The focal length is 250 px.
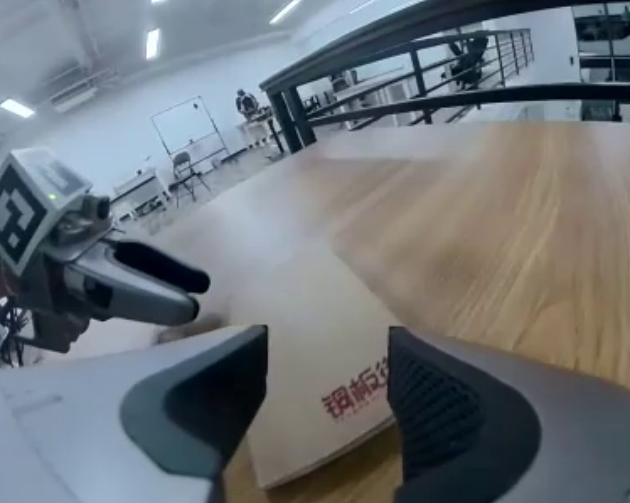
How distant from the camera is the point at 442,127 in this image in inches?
16.79

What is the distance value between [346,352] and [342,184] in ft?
0.907

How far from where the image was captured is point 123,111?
14.838 feet

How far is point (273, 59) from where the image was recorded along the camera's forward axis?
5.508 meters

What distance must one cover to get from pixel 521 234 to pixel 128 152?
22.303 feet

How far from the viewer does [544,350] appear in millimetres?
107

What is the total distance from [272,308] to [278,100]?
3.665 feet

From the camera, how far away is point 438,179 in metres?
0.282

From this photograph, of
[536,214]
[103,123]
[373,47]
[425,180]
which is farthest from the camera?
[103,123]

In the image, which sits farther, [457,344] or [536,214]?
[536,214]

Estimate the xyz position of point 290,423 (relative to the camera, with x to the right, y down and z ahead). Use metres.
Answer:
(-0.014, 0.097, 0.134)

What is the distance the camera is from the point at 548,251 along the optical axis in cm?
14.7

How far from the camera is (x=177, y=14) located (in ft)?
11.191

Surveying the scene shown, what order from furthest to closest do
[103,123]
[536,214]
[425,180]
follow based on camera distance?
1. [103,123]
2. [425,180]
3. [536,214]

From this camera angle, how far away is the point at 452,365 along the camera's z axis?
0.214 feet

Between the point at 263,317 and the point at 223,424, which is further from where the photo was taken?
the point at 263,317

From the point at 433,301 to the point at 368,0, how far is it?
248.41 inches

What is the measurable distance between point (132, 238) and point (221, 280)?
10.6 centimetres

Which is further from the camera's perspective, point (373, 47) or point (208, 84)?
point (208, 84)

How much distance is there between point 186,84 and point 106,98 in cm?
191.7

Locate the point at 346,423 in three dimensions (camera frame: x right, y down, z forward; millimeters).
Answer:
(15, 90, 124)

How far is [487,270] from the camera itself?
0.532 feet

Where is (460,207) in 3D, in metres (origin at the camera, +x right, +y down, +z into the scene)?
(0.143, -0.040, 0.226)
